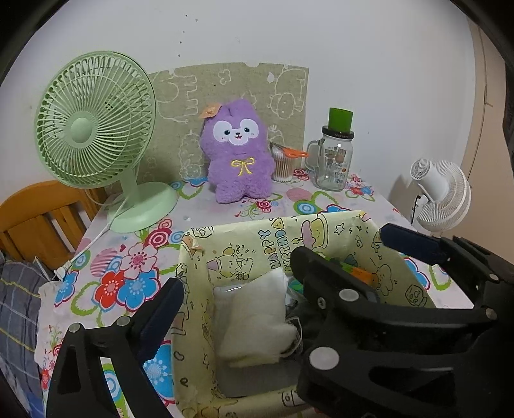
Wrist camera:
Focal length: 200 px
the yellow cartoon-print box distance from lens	18.3 cm
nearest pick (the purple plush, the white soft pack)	The white soft pack
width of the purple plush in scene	13.0 cm
